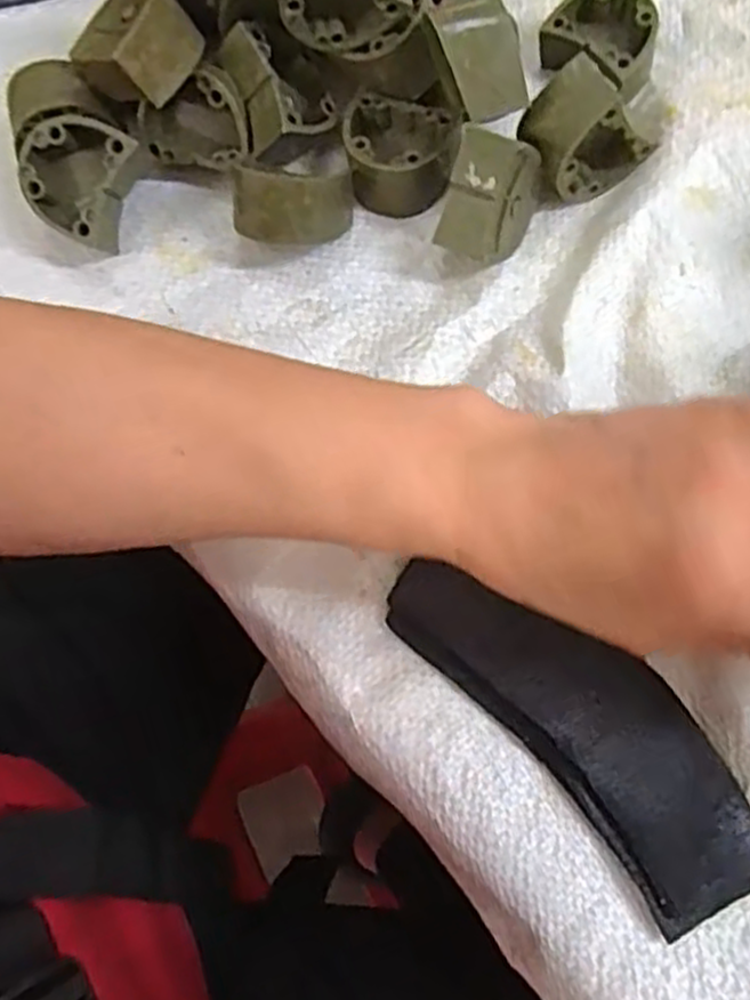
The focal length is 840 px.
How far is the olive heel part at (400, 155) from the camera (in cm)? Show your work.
Edges: (395, 98), (395, 218)
Real size ≈ 5.0 cm
Size in the image = 218 - 98 = 120 px
Distance from the camera = focal length × real size / size in the image = 840 × 5.0 / 120 = 35.0 cm
